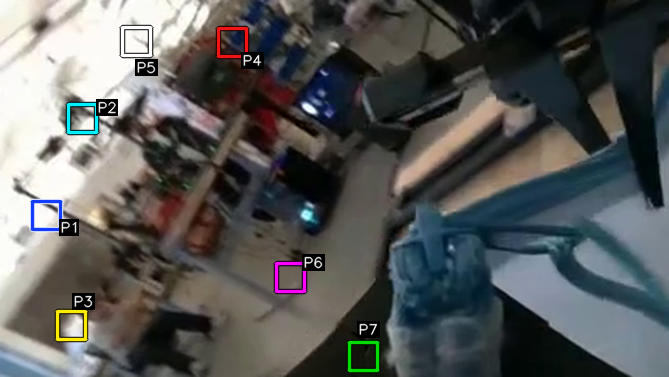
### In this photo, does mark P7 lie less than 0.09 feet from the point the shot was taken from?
no

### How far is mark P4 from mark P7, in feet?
16.8 feet

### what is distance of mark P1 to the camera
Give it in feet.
15.4 feet

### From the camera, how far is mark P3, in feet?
15.0 feet

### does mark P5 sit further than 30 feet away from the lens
no

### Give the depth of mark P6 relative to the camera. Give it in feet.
14.4 feet

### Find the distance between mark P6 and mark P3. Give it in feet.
6.1 feet

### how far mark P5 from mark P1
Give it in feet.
5.6 feet

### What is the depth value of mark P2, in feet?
16.0 feet

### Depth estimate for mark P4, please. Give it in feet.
16.2 feet

